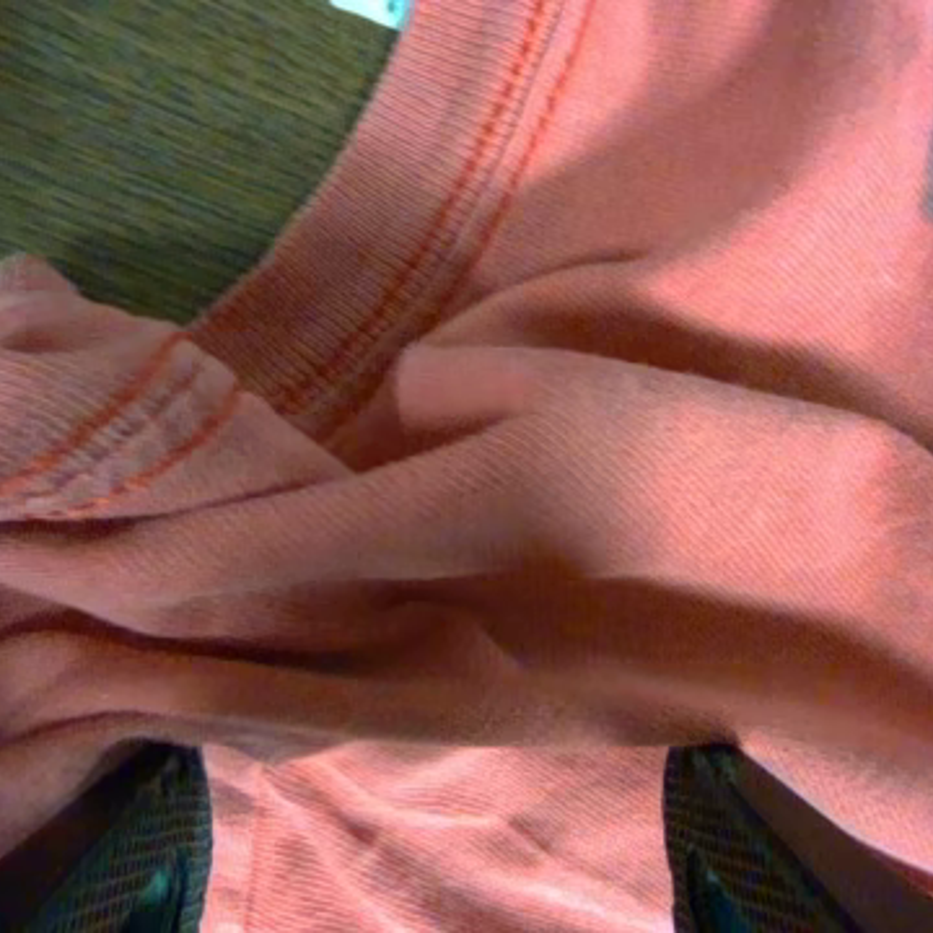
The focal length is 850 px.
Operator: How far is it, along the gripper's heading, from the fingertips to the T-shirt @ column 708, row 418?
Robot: Approximately 3 cm
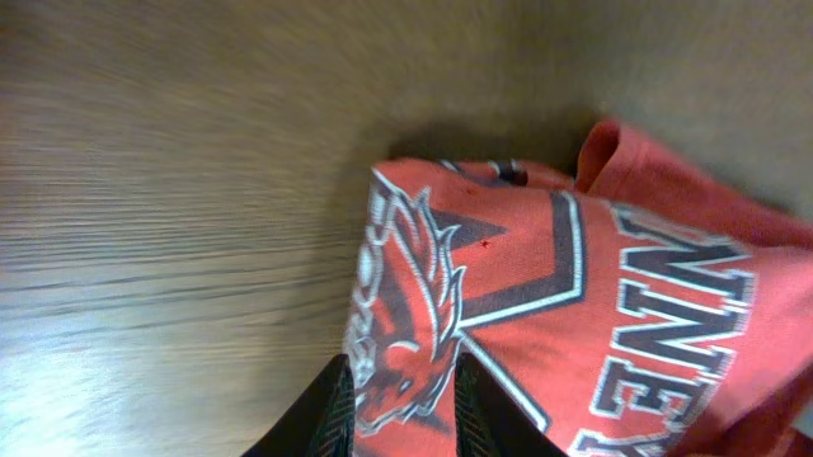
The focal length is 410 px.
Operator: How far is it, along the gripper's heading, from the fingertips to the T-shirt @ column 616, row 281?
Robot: Approximately 5 cm
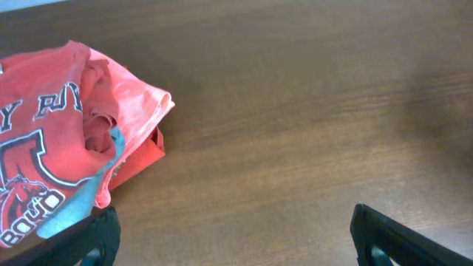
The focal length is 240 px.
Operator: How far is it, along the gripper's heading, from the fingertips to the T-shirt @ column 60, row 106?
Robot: Approximately 16 cm
